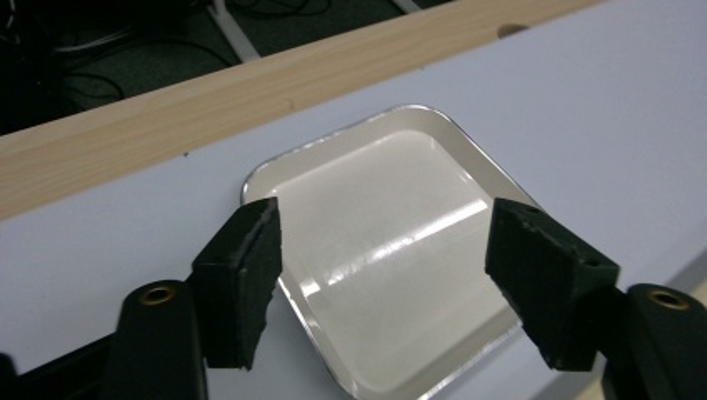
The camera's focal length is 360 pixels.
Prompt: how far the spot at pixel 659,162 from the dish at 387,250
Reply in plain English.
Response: Going straight from the spot at pixel 659,162 to the dish at 387,250 covers 232 mm.

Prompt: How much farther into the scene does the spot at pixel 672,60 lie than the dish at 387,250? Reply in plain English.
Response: The spot at pixel 672,60 is farther from the camera than the dish at 387,250 by 123 mm.

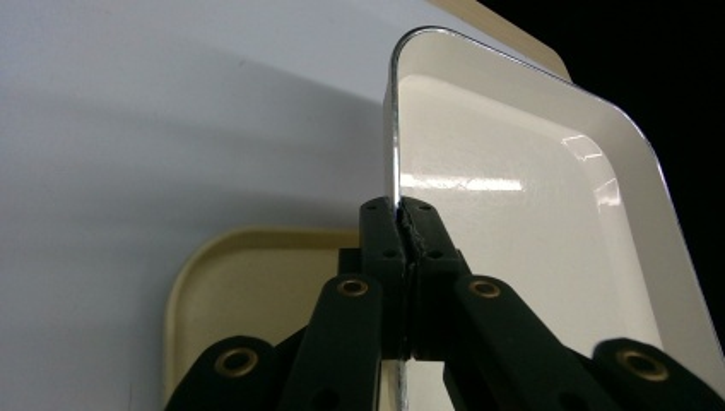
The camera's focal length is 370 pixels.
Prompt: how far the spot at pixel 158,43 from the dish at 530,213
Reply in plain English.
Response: Going straight from the spot at pixel 158,43 to the dish at 530,213 covers 193 mm.

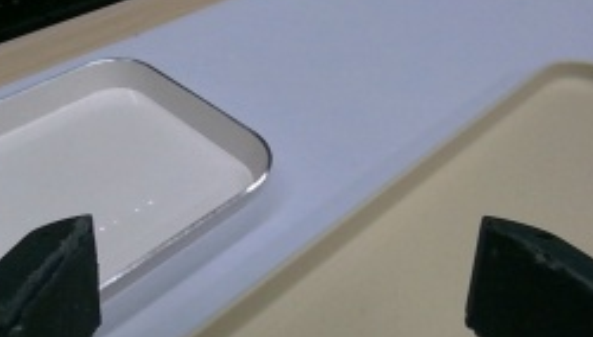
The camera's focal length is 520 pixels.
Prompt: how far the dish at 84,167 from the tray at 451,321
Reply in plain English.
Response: Going straight from the dish at 84,167 to the tray at 451,321 covers 209 mm.

